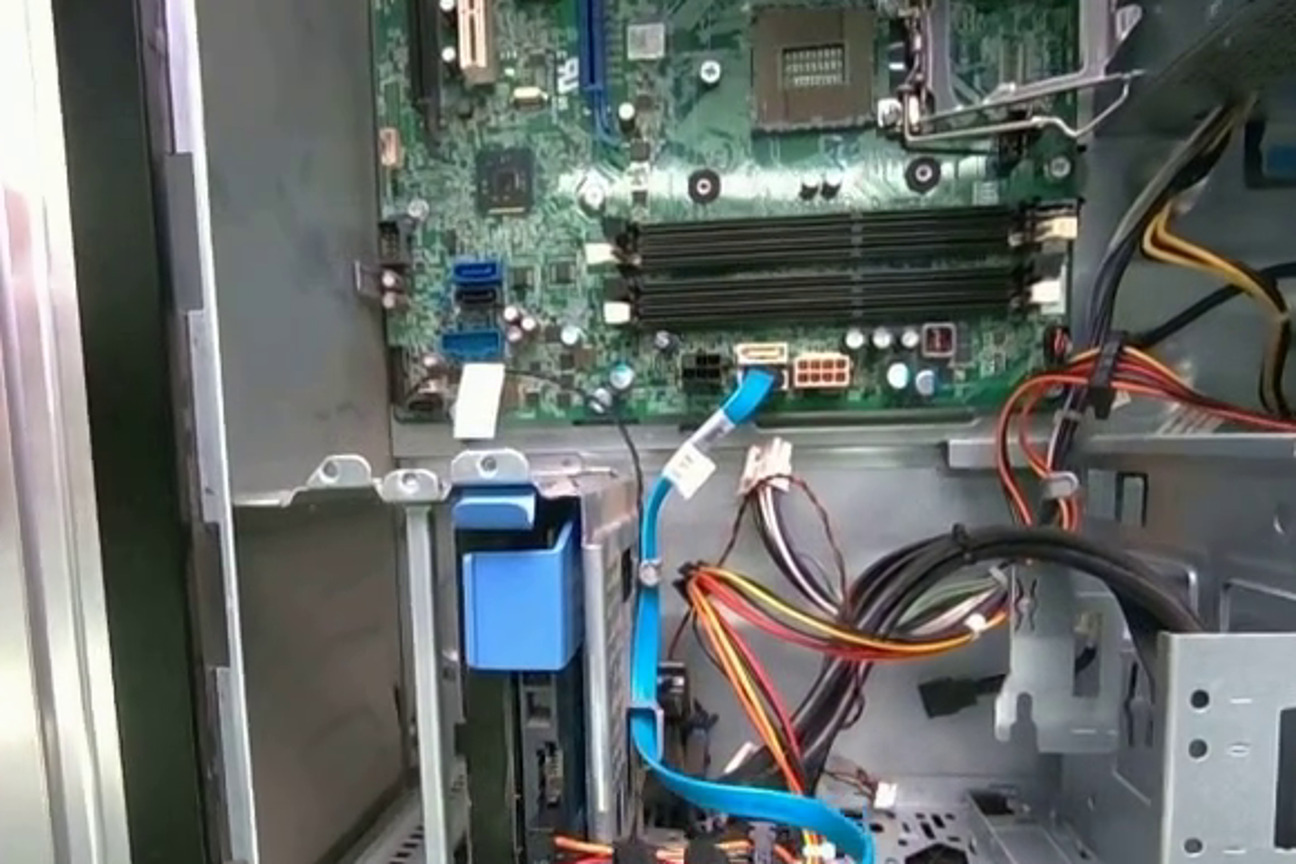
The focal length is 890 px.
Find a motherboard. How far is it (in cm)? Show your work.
Location: (649, 197)
Edge pixels: (383, 209), (1075, 209)
Span in pixels = 1075 - 383 = 692 px
True span ≈ 24.2 cm
Distance from the camera = focal length · true span / span in pixels = 890 · 24.2 / 692 = 31.1 cm
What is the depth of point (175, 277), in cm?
18.3
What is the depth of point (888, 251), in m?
0.302
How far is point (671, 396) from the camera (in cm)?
32.3
